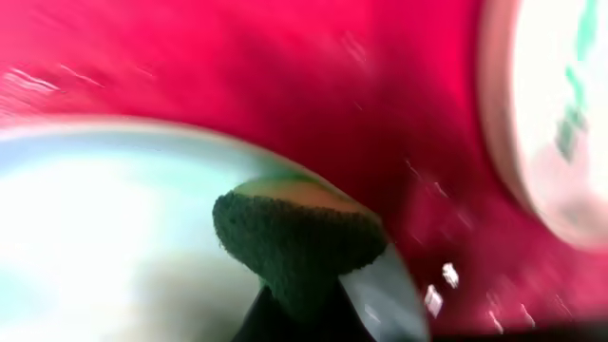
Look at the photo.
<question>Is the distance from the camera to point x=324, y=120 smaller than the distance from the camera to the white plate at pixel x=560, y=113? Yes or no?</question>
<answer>yes</answer>
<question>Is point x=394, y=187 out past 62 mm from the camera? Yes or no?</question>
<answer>yes</answer>
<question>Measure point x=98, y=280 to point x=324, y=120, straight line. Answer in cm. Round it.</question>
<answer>8 cm</answer>
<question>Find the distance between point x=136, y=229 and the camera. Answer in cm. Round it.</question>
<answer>8 cm</answer>
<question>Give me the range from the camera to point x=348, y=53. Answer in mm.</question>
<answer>103 mm</answer>
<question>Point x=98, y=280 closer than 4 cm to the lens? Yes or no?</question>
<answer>no</answer>
